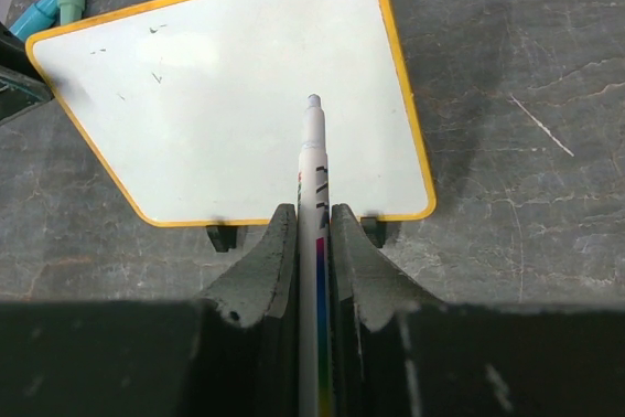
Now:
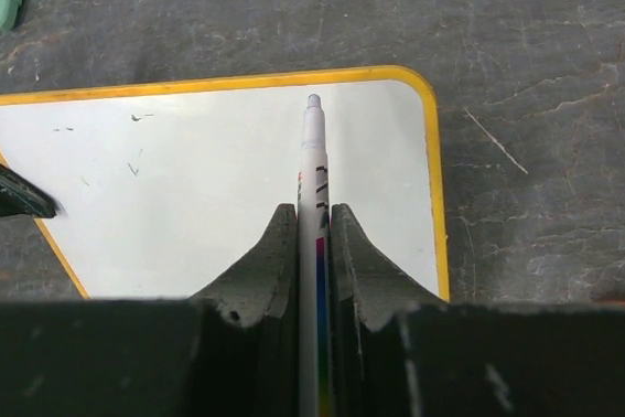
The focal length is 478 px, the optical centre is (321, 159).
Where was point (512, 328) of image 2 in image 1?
on the gripper
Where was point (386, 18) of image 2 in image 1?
[430, 7]
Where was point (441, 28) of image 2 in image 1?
[485, 15]
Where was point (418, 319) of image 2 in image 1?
on the gripper
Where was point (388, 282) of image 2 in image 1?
on the gripper
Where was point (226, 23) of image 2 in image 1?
hidden
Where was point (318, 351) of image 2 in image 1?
on the gripper
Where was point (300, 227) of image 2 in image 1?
on the gripper
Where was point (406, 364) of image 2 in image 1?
on the gripper
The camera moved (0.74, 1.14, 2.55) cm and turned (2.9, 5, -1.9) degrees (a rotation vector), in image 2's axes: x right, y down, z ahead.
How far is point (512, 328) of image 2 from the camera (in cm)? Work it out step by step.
In image 1: it moves with the camera, so can't triangulate
Estimated depth ~ 3.3 cm
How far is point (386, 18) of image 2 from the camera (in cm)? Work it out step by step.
In image 1: (430, 7)
Lens distortion: small
Without the rotation = (430, 7) rotated by (-2.9, -5, 1.9) degrees = (390, 38)
Disparity in y = 38 - 18 = 20 px
Pixels from centre = 38 - 159 = -121 px
Depth = (focal length * move down - pixels from centre * move ahead) / disparity = (478 * 1.14 - (-121) * 2.55) / 20 = (544.92 - (-308.55)) / 20 = 853.47 / 20 = 42.7 cm
